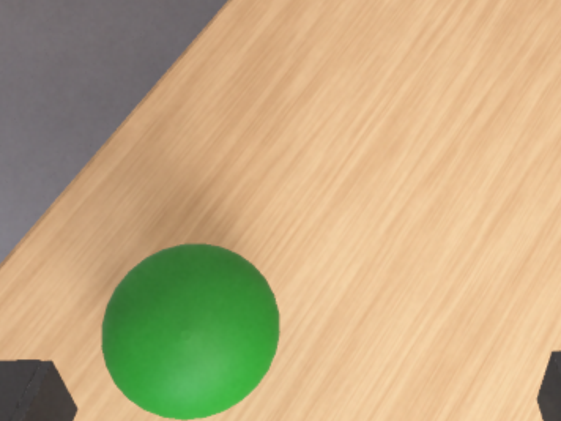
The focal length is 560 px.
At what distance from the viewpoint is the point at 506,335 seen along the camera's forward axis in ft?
0.753

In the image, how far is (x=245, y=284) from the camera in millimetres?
180

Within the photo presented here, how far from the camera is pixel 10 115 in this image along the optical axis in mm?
604

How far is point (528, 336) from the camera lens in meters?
0.230

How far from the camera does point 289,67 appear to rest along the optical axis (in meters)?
0.240

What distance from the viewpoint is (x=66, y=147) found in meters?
0.766

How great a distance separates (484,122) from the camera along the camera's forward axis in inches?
9.53

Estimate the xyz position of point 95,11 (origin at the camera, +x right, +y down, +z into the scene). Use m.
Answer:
(-0.186, -0.204, 0.605)

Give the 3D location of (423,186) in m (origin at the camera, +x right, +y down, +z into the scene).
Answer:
(0.062, -0.010, 0.236)

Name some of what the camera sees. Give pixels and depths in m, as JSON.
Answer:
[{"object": "ball", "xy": [189, 331], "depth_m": 0.167}]

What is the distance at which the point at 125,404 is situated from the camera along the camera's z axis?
0.716 ft
